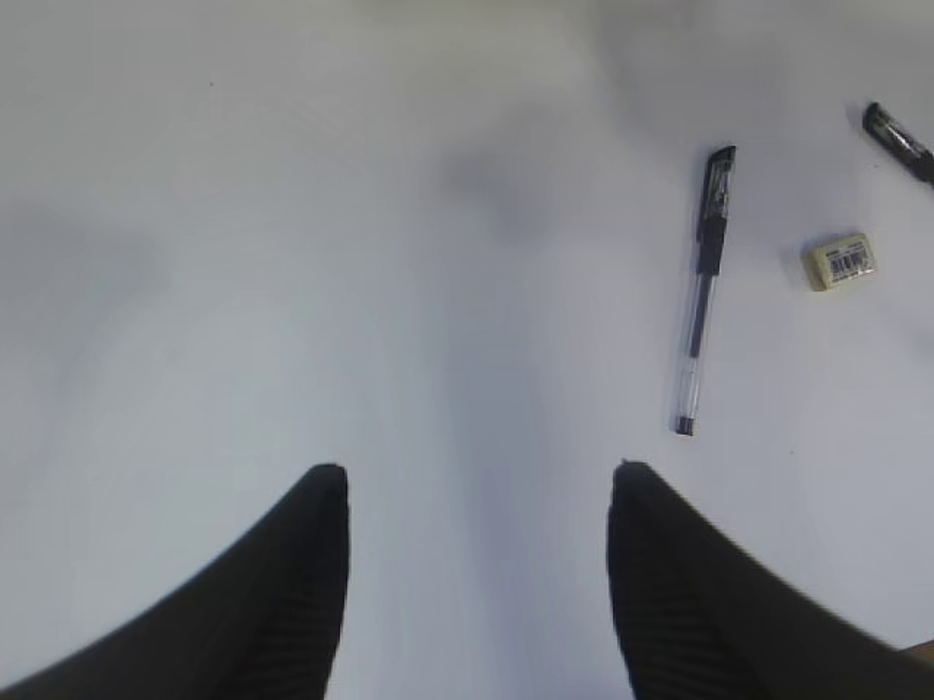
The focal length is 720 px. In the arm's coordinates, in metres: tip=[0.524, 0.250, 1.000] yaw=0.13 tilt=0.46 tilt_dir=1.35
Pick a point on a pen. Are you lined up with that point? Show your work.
Pen: pixel (711, 226)
Spot straight below the gripper: (393, 421)
Offset right in the picture ≈ 0.160 m
Offset up in the picture ≈ 0.101 m
Picture right, in the arm's axes = (cos(yaw), sin(yaw)) = (cos(0.13), sin(0.13)) = (0.992, 0.130)
Picture up, in the arm's axes = (-sin(yaw), cos(yaw)) = (-0.130, 0.992)
Move = offset right * picture right + offset up * picture up = 0.160 * (0.992, 0.130) + 0.101 * (-0.130, 0.992) = (0.146, 0.121) m
Goal = tip + move = (0.524, 0.250) + (0.146, 0.121) = (0.670, 0.371) m
Length of the move = sqrt(0.146^2 + 0.121^2) = 0.190 m
Lined up (within 0.02 m)? 0.190 >= 0.02, so no
